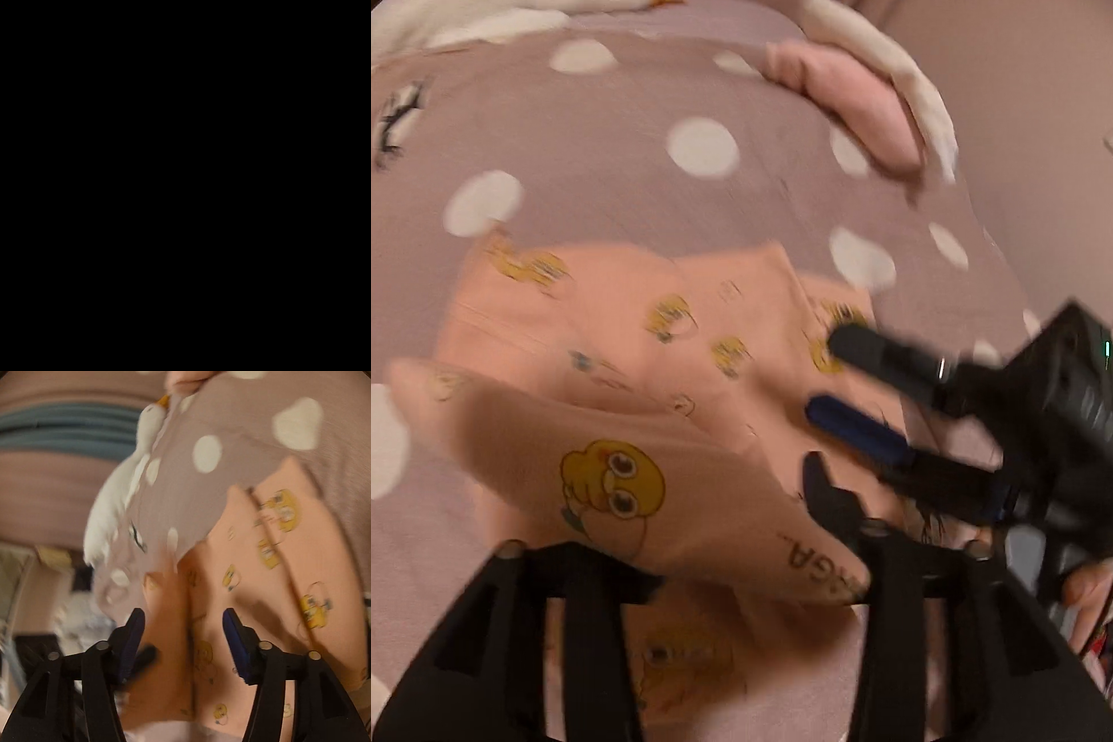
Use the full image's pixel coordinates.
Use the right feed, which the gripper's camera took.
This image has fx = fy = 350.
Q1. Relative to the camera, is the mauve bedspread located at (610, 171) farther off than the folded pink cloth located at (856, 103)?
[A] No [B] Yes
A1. A

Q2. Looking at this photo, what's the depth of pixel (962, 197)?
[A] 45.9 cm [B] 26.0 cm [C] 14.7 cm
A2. A

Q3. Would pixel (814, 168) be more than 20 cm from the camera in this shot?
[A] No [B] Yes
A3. B

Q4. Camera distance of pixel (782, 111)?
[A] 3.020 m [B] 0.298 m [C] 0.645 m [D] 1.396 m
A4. B

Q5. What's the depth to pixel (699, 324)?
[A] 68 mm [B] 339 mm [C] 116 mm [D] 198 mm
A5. D

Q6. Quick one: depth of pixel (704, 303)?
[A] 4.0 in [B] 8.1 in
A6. B

